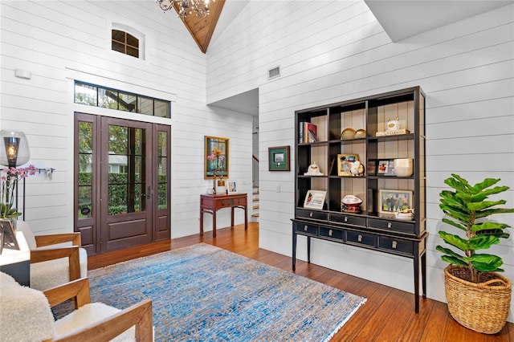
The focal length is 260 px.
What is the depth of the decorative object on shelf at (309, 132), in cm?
359.0
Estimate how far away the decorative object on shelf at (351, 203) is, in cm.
318.9
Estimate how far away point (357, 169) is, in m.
3.139
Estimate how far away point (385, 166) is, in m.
3.019
